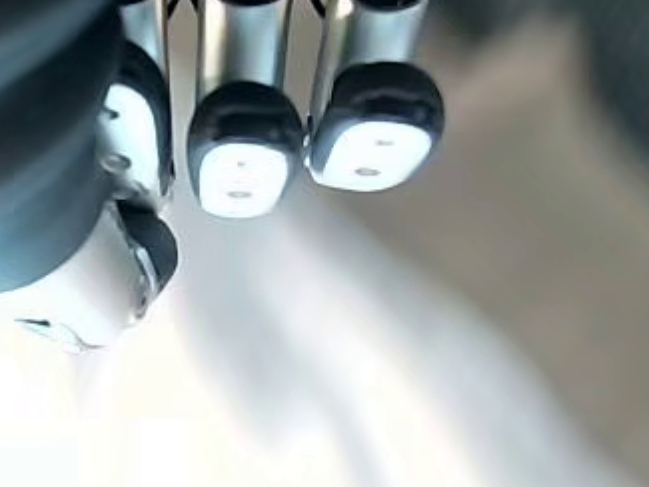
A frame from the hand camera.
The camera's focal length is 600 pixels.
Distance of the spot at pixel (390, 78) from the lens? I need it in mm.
about 110 mm
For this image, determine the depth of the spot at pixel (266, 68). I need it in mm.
about 119 mm
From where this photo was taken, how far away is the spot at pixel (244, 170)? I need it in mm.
about 110 mm
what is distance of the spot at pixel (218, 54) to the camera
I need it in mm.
about 117 mm
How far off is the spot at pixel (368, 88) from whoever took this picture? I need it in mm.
about 110 mm
